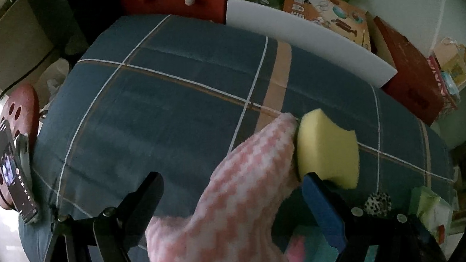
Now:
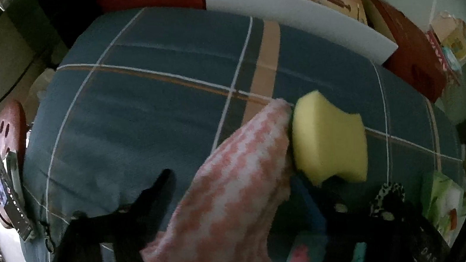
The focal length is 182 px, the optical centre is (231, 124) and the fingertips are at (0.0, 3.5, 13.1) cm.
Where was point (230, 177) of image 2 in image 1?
[248, 171]
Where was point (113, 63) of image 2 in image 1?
[139, 64]
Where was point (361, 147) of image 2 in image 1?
[354, 159]
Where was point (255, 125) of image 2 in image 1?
[267, 132]
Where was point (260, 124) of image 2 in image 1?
[272, 132]
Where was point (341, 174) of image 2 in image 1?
[335, 181]
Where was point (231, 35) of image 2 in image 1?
[249, 51]
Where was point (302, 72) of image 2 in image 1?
[308, 91]
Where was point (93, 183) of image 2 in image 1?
[112, 171]
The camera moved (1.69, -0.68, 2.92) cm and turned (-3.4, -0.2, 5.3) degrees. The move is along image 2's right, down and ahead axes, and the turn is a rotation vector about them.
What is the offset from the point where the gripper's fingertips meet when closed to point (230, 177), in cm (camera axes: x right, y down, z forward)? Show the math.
Match in image 1: (248, 171)
Lens distortion: small
Without the rotation = (248, 171) rotated by (3.4, 0.2, -5.3) degrees = (252, 158)
Disparity in x = 252 - 230 = 22 px
Pixels from centre = 252 - 231 = 21 px
Depth = (focal length · move right - pixels from centre · move ahead) / disparity = (182 · 1.69 - 21 · 2.92) / 22 = (307.58 - 61.32) / 22 = 246.26 / 22 = 11.2 cm
Right of the camera = (x - centre x) · depth / focal length = (230 - 231) · 11.2 / 182 = -0.1 cm
Down from the camera = (y - centre y) · depth / focal length = (177 - 124) · 11.2 / 182 = 3.3 cm
From the fingertips = (right, down, depth) - fingertips = (-0.1, 3.3, 11.2) - (0.0, 3.5, 13.1) = (-0.1, -0.2, -1.9) cm
Between the fingers? yes
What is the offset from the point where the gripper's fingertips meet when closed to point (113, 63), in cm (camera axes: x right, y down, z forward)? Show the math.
Match in image 1: (139, 64)
Lens distortion: too large to triangulate
Depth by eye ≈ 19.9 cm
Right of the camera ≈ -15.9 cm
Down from the camera ≈ -8.2 cm
From the fingertips = (right, down, depth) - fingertips = (-15.9, -8.2, 19.9) - (0.0, 3.5, 13.1) = (-15.9, -11.7, 6.8) cm
Between the fingers? no
